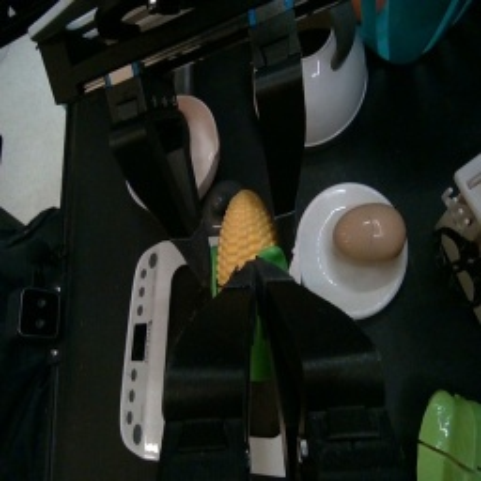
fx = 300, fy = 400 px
<question>The brown egg at x=367, y=233: how long in cm? Number only.</question>
<answer>5.4</answer>
<question>Using depth, how far is the brown egg at x=367, y=233 from the white plate at x=361, y=292 in cm? Number only.</question>
<answer>4.1</answer>
<question>What's the depth to the brown egg at x=367, y=233 in cm? Number only.</question>
<answer>23.6</answer>
